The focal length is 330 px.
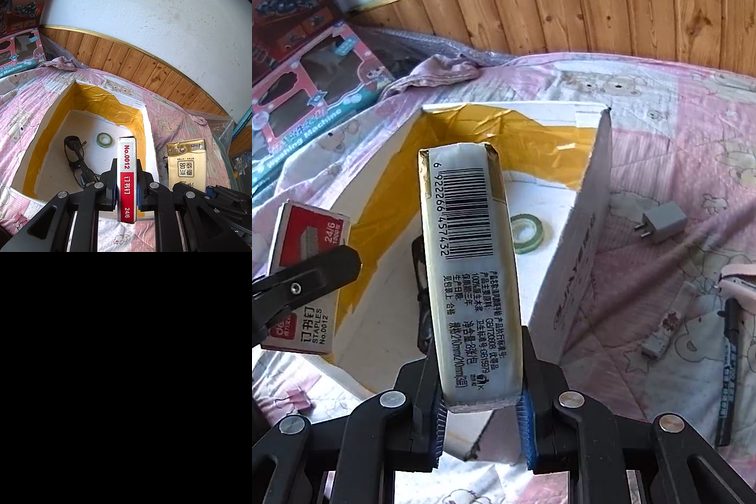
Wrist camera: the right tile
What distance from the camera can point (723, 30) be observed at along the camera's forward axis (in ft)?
1.34

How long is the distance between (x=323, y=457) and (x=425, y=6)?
853 millimetres

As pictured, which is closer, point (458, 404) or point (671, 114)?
point (458, 404)

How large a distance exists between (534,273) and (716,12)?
0.58 m

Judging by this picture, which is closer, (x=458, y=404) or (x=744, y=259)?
(x=458, y=404)

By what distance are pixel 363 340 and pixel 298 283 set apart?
0.24m

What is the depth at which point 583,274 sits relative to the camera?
27.6 centimetres

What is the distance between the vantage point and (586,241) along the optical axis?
258 mm

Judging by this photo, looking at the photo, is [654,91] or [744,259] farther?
[654,91]

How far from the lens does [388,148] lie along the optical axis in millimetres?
346

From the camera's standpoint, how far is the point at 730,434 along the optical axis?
19.3 cm

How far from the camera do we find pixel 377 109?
2.014 feet

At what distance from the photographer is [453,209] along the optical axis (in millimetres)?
90

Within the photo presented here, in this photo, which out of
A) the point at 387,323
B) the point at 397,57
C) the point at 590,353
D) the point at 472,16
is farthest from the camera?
the point at 397,57

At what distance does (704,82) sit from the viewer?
0.49m

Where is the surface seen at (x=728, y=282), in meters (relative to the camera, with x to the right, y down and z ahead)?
(0.212, 0.028, 0.260)

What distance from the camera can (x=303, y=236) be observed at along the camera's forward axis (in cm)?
13.7

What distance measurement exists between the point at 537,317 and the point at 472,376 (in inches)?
3.90

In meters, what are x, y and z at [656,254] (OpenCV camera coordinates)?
(0.157, 0.003, 0.317)

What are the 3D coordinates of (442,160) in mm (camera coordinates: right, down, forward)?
(-17, -26, 92)

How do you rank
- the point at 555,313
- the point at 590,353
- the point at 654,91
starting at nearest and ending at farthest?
the point at 555,313, the point at 590,353, the point at 654,91

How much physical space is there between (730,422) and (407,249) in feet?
1.27

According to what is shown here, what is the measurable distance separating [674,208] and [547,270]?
22.1cm
